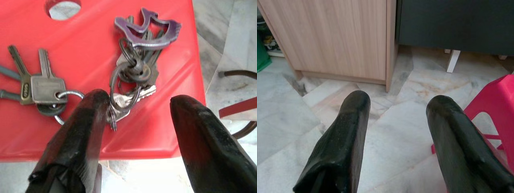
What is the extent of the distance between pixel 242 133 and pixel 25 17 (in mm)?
624

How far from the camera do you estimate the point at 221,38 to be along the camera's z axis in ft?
2.372

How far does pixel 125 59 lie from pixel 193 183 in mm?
90

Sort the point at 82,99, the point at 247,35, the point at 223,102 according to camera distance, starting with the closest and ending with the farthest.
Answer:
the point at 82,99 → the point at 223,102 → the point at 247,35

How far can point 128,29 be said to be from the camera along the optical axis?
128 mm

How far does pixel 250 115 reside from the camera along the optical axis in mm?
304

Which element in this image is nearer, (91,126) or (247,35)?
(91,126)

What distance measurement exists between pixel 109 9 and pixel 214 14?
2.639 feet

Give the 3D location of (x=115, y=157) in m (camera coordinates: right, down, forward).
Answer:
(-0.009, 0.044, 0.116)

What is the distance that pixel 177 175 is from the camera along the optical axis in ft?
1.760

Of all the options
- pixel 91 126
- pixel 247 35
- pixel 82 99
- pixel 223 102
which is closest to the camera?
pixel 91 126

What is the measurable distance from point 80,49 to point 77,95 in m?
0.039

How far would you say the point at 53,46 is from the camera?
12.8 cm

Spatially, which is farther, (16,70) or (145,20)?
(145,20)

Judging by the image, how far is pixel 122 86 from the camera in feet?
0.413

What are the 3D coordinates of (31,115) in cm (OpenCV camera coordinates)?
(-6.8, 1.4, 11.5)

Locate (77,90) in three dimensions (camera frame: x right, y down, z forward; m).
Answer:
(-0.036, -0.003, 0.116)

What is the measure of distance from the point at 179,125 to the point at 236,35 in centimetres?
86.1

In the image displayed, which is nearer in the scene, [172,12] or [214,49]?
[172,12]

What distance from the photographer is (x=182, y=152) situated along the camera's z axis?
0.083m

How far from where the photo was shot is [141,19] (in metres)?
0.145

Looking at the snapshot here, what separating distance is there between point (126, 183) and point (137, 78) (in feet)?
1.590

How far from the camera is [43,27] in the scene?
132mm
